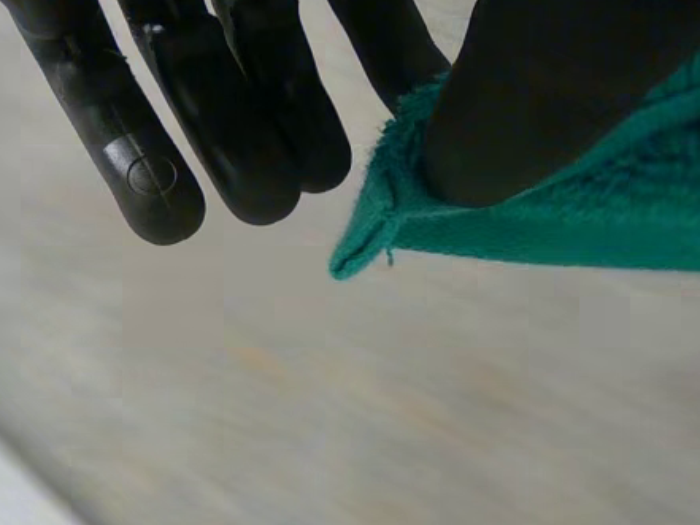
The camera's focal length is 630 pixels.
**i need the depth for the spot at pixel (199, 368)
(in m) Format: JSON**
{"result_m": 0.580}

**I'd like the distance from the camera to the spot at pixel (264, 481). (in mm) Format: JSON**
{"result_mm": 548}

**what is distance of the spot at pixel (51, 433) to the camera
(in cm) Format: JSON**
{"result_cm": 62.5}

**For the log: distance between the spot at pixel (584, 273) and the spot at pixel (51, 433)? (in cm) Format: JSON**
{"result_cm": 52.7}

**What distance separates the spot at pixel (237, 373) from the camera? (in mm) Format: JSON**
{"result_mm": 568}

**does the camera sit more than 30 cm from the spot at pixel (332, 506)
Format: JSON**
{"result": true}

